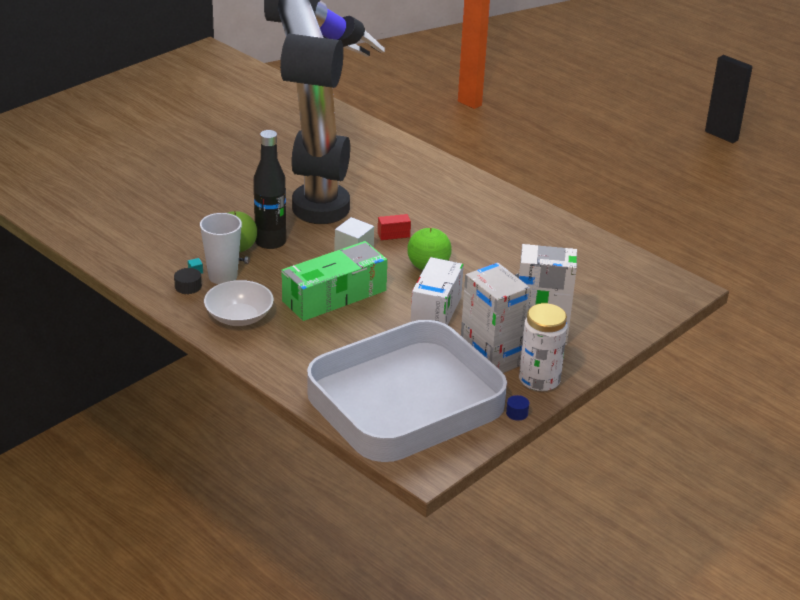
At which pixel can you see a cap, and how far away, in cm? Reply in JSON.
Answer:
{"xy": [187, 281], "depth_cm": 258.6}

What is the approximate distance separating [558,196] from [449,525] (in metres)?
1.593

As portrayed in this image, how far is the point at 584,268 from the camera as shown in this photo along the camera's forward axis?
2713mm

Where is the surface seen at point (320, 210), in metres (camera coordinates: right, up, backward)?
(-0.154, 0.174, -2.787)

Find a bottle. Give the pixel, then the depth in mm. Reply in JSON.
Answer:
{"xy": [269, 195], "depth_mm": 2661}

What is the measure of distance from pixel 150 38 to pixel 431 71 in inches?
86.19

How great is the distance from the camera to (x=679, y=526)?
11.310 ft

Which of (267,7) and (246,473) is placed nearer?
(267,7)

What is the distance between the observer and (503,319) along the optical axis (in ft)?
7.767

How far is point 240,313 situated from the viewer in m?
2.548

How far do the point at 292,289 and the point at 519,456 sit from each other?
50.06 inches

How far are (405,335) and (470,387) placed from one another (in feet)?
0.507

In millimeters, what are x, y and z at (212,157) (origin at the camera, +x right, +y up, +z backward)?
(-392, 298, -3007)

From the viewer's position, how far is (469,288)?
239.4 centimetres

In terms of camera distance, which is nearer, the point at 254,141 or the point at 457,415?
the point at 457,415

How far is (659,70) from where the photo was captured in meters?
5.487

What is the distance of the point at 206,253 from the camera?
259.6cm

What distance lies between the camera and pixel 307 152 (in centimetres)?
274.1

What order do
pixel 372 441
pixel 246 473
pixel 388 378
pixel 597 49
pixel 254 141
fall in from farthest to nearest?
1. pixel 597 49
2. pixel 246 473
3. pixel 254 141
4. pixel 388 378
5. pixel 372 441
